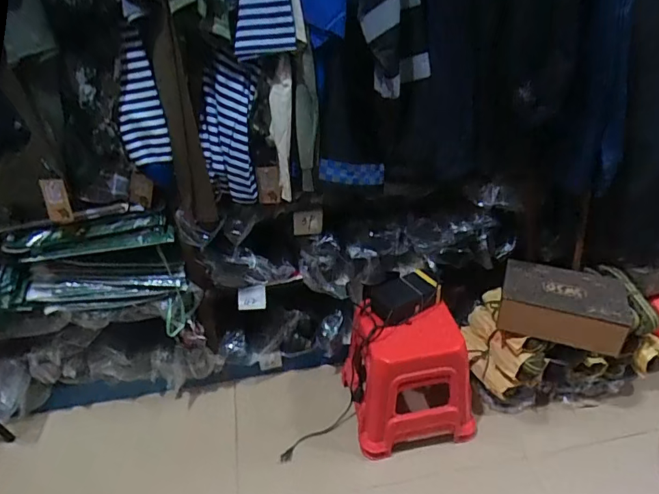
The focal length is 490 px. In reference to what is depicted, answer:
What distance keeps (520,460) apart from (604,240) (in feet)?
2.204

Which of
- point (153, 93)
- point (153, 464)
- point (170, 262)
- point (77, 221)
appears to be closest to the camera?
point (153, 93)

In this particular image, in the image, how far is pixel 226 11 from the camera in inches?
39.67

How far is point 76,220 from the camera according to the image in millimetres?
1206

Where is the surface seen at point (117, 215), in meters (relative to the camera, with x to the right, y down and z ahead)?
(-0.529, -0.079, 1.233)

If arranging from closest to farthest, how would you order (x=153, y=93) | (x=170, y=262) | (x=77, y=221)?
(x=153, y=93) < (x=77, y=221) < (x=170, y=262)

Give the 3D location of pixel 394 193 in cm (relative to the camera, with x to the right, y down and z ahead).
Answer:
(17.4, -14.2, 131.3)

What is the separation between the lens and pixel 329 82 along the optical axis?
1.132 m

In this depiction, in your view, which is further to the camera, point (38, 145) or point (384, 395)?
point (384, 395)

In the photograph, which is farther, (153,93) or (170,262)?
(170,262)

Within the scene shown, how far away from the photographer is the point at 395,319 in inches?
52.67

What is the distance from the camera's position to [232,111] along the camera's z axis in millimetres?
1116

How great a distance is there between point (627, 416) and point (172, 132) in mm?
1510

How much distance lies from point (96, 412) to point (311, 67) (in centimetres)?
127.9

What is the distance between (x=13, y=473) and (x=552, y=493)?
1.524 meters

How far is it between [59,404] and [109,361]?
284mm

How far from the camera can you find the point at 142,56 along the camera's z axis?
1.037 meters

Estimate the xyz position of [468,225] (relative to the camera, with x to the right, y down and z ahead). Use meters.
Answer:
(0.398, -0.063, 1.409)

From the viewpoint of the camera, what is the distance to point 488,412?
150.7cm

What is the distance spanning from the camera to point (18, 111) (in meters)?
1.053

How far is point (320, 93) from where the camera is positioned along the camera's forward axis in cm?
114.4

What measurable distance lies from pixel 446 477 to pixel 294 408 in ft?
1.752

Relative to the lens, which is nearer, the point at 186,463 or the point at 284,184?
the point at 284,184
